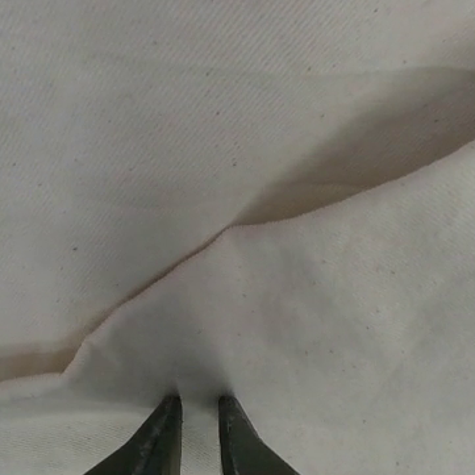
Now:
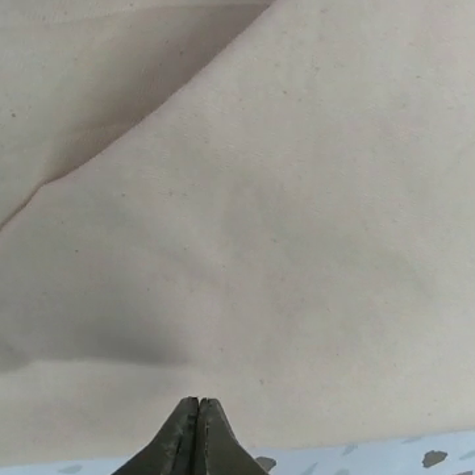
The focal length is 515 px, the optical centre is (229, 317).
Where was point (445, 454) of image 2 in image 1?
out of view
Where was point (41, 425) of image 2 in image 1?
hidden
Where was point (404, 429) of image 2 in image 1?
out of view
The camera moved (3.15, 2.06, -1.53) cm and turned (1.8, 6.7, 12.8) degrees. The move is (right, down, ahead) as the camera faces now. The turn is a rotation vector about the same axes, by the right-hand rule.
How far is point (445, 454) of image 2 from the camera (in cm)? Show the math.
Same point in image 1: out of view, so can't triangulate
Estimated depth ≈ 28.9 cm
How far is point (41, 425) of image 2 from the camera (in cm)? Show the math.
Same point in image 1: hidden, so can't triangulate
Estimated depth ≈ 16.8 cm
